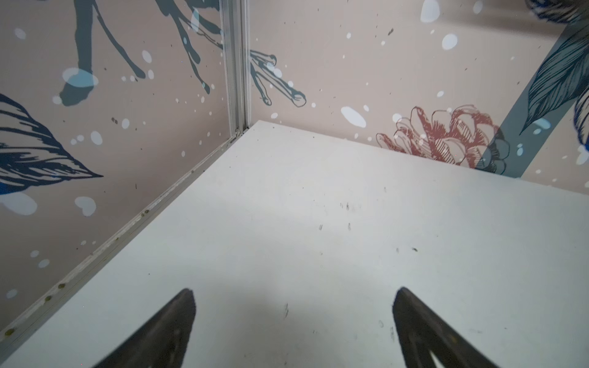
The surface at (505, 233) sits 30.3 cm from the camera.
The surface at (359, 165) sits 40.1 cm from the camera.
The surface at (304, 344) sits 17.5 cm from the camera.
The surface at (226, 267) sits 22.0 cm from the camera.
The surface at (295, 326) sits 18.4 cm from the camera.
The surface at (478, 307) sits 21.6 cm from the camera.
